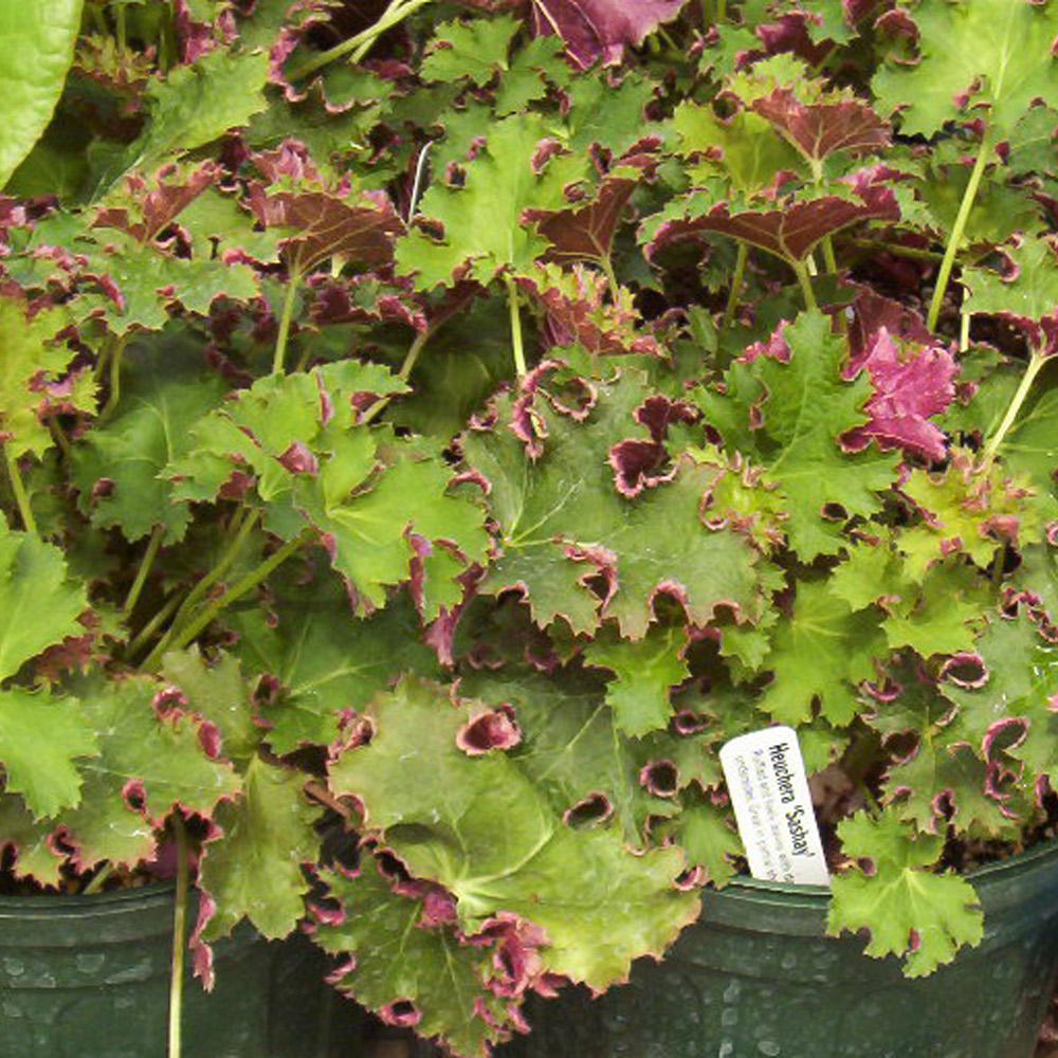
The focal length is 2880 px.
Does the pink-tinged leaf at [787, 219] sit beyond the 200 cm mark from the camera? no
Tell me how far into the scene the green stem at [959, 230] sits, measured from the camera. It's roughly 97.3 cm from the lens.
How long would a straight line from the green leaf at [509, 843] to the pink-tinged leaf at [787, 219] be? Around 22.1 cm.
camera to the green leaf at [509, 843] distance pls Estimated at 87.1 cm.
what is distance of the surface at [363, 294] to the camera I'd estimate 95.3 cm.
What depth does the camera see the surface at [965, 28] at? 99.3 cm, roughly.
